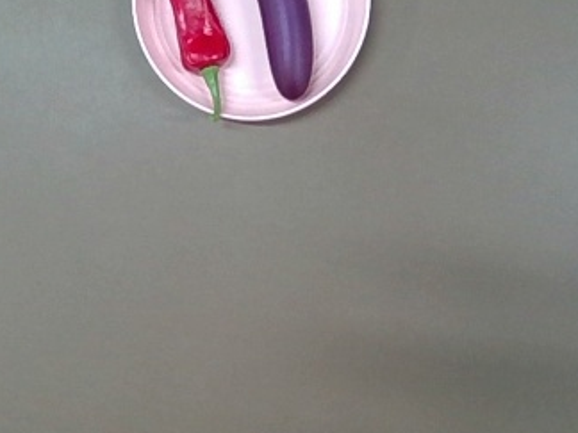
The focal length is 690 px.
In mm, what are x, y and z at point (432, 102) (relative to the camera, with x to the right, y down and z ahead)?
(126, -100, 608)

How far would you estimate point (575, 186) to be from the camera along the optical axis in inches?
24.12

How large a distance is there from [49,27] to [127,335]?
28.4 centimetres

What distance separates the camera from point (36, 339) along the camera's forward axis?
2.065ft

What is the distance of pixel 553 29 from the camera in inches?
23.70

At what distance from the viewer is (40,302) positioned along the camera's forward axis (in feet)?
2.055

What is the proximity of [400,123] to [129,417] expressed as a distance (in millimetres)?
364

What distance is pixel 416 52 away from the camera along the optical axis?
605 mm

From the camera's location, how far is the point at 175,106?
2.005ft

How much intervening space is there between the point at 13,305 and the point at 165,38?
0.912 feet

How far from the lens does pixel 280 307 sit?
0.624 meters

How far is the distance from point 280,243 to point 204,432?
190mm

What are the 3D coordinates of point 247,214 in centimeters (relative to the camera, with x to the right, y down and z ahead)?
(-3.8, -0.1, 61.8)

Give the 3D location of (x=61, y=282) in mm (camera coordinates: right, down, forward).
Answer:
(-207, 60, 625)

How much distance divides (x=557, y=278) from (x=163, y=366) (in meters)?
0.365

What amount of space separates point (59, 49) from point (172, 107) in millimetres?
112

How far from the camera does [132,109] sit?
61.2 cm

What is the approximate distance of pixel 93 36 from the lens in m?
0.607
